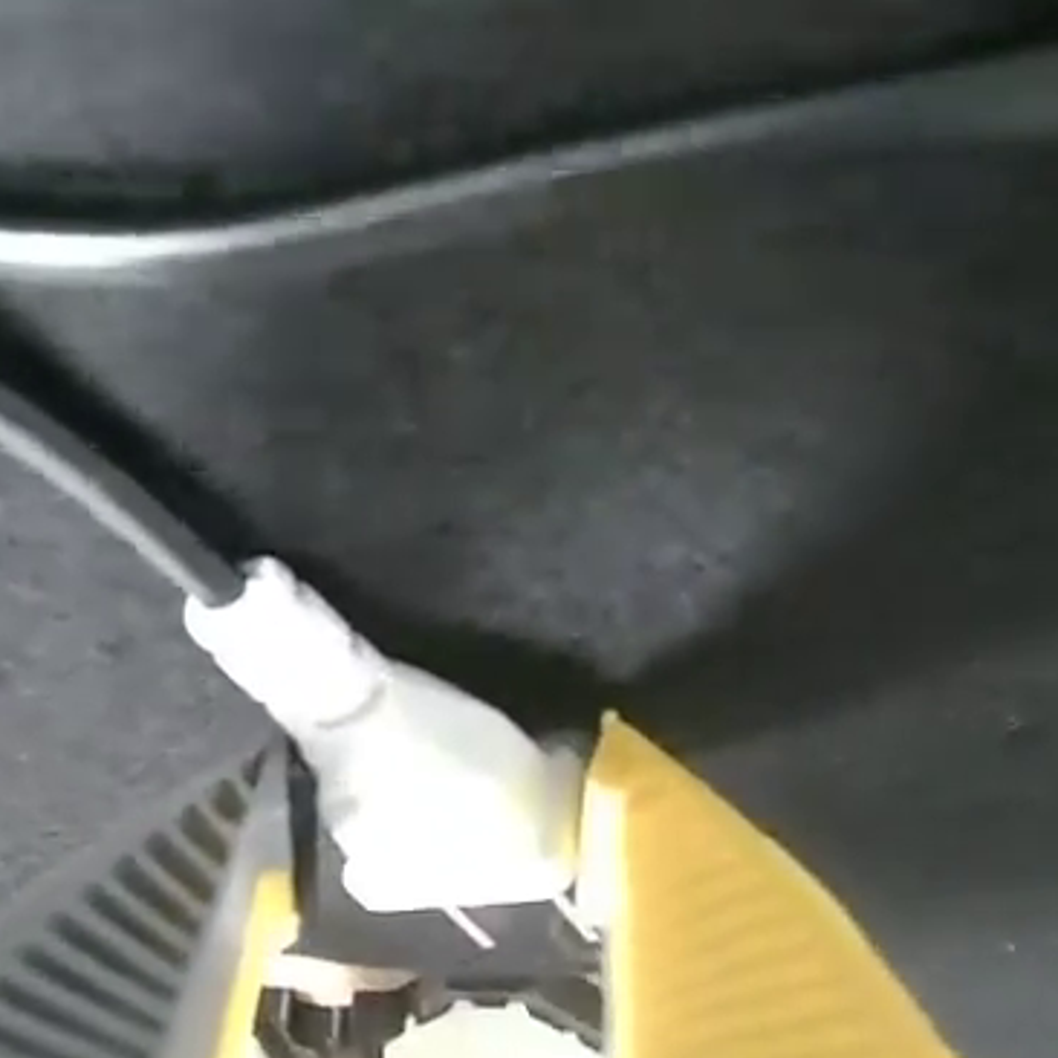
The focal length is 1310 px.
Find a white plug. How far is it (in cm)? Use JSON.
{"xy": [449, 810], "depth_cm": 11.4}
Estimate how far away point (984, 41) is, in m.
0.069
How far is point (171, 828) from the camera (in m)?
0.111
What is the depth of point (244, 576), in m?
0.110
